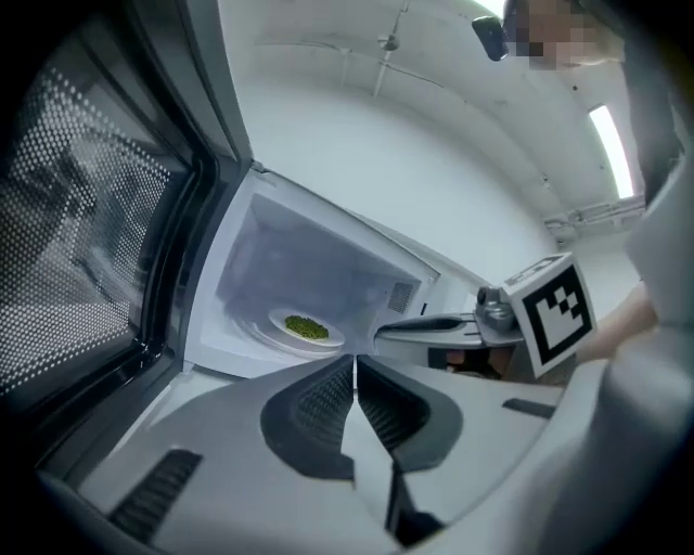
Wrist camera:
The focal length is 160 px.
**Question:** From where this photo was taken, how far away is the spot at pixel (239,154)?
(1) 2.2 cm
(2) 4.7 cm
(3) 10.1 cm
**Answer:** 3

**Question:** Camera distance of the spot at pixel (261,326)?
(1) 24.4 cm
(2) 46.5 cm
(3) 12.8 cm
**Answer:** 1

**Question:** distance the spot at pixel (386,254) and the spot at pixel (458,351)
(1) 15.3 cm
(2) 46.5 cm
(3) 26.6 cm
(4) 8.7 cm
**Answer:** 1

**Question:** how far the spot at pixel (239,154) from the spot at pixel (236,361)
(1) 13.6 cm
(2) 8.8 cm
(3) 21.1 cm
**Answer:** 3

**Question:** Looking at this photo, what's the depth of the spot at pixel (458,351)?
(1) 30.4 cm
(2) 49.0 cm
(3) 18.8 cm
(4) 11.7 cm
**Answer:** 4

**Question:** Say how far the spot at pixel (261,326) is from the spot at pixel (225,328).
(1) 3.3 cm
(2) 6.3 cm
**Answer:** 2

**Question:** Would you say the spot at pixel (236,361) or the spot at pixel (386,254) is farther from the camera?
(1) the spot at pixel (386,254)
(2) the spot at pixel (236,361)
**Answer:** 1

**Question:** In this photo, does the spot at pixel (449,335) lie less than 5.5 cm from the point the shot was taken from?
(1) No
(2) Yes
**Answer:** 1

